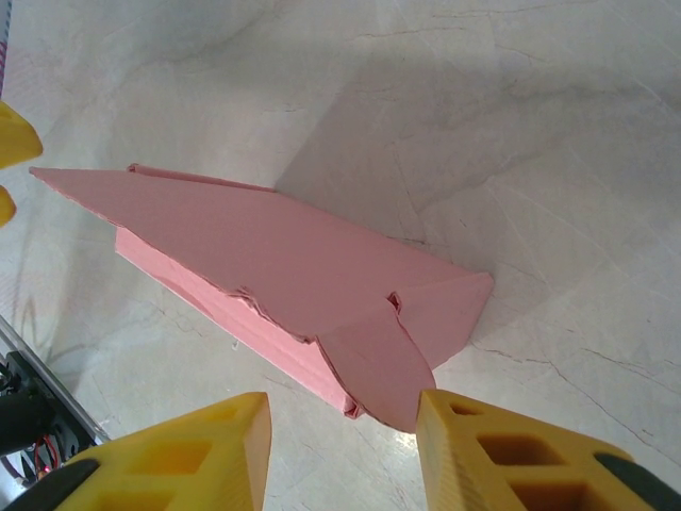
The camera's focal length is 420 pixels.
depth check: the box at pixel [266, 250] vs the surface at [542, 138], which is farther
The surface at [542, 138].
depth check: the surface at [585, 225] beyond the surface at [298, 402]?
No
What's the camera depth reading for the surface at [77, 232]?
17.1 inches, roughly.
From the camera, how far is the surface at [337, 85]?
The surface at [337, 85] sits about 9.9 inches away.
